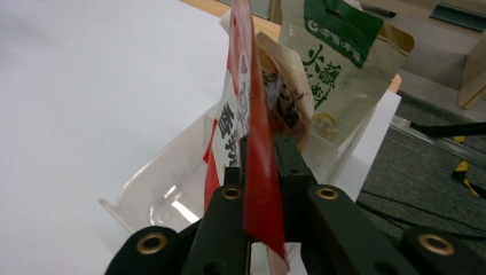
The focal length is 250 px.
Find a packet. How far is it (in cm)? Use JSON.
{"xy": [353, 48], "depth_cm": 21.0}
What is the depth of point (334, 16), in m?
0.206
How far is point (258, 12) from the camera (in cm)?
157.4
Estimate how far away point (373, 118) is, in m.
0.349
